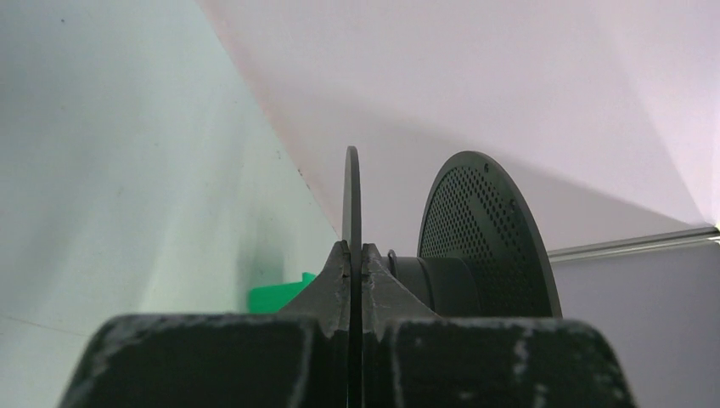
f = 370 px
Give me the depth of the spot at pixel (x=48, y=345). Report lengths in m. 0.218 metres
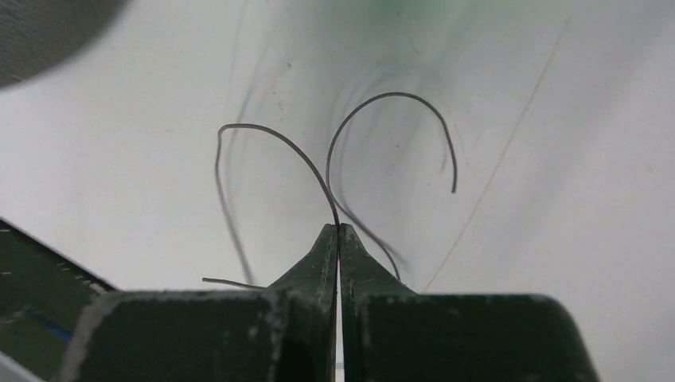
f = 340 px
Give me the depth of the spot at pixel (x=640, y=211). Report lengths in m. 0.171 metres
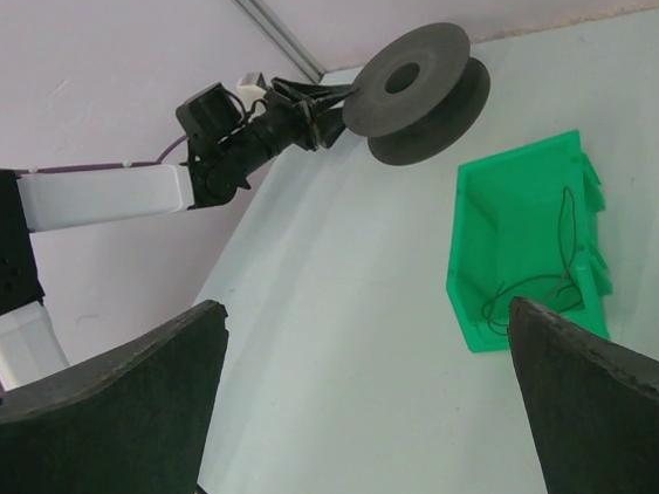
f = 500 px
Give me the depth of the spot at pixel (x=468, y=409). Report lengths in m. 0.449 metres
